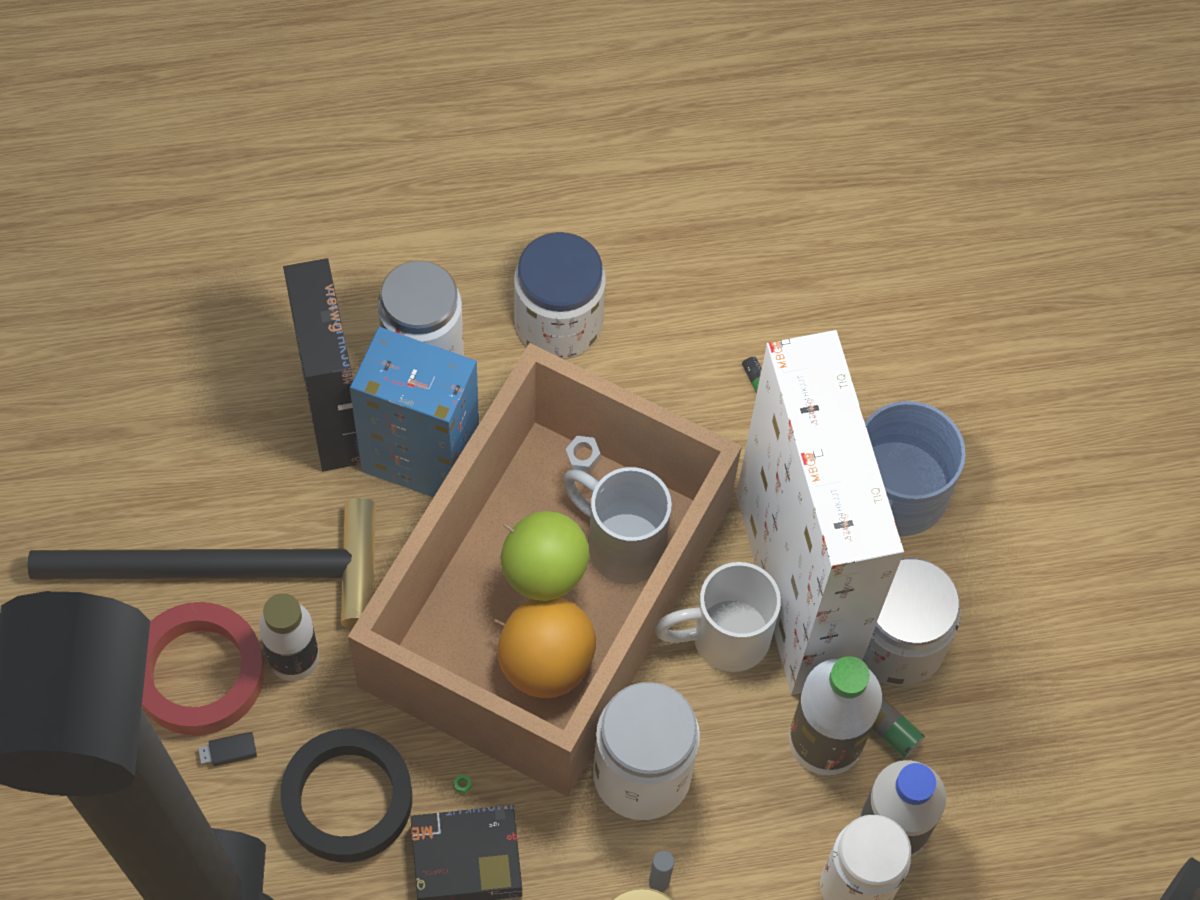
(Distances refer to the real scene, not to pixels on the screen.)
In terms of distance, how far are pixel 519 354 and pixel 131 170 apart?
40.8cm

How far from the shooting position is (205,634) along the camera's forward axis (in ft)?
6.445

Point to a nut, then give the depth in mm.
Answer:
(581, 444), 1955 mm

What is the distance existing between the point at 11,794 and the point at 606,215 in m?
0.741

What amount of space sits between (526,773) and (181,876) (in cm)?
45.7

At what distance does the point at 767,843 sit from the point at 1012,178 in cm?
68.9

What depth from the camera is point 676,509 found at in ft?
6.640

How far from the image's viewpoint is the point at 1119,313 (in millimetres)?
2125

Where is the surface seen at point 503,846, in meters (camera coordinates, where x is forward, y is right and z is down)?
(1.865, -0.077, 0.318)

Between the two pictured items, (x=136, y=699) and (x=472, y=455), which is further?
(x=472, y=455)

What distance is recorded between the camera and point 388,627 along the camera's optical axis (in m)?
1.896

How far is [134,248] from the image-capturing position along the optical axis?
2122 mm

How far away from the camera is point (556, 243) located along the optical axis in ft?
6.634

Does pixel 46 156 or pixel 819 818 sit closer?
pixel 819 818

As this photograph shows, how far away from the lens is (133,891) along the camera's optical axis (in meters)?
1.869

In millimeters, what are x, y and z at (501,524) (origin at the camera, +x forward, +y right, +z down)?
(2013, -85, 64)

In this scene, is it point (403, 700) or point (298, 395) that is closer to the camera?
point (403, 700)

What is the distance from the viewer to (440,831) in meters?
1.869

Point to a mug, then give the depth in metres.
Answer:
(624, 515), 2.016 metres
